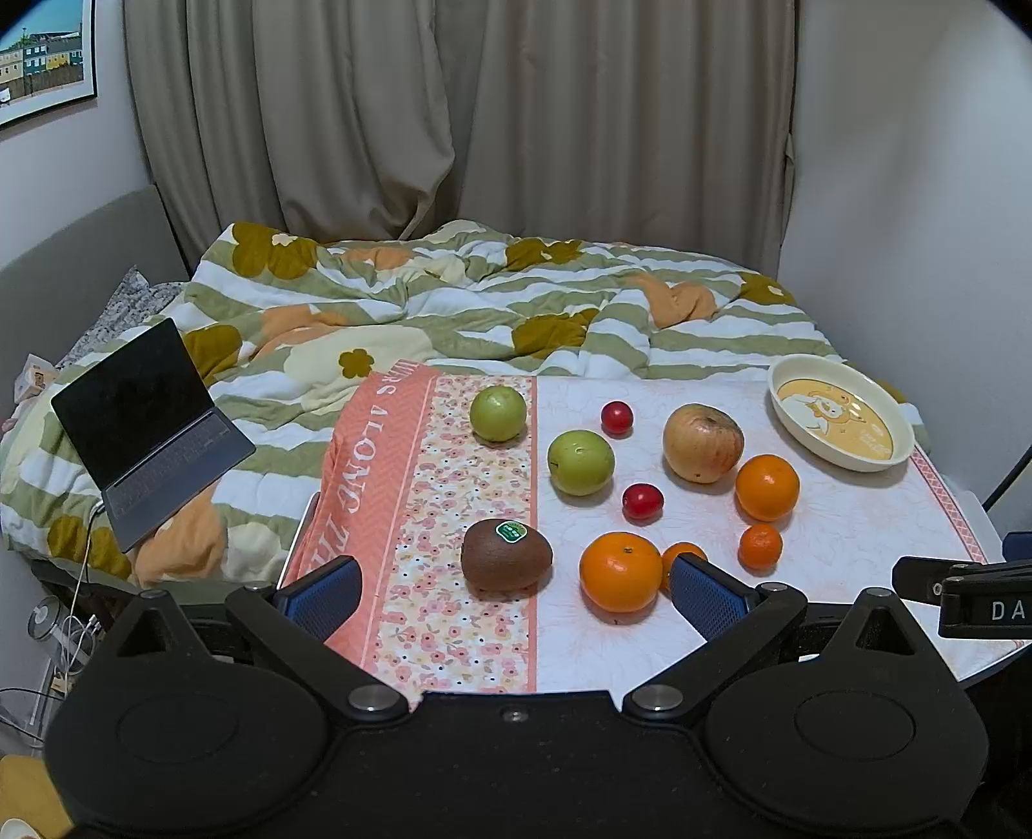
### how wide would u say the kiwi is
Report lengths in inches. Answer in a sentence.
I'd say 2.5 inches.

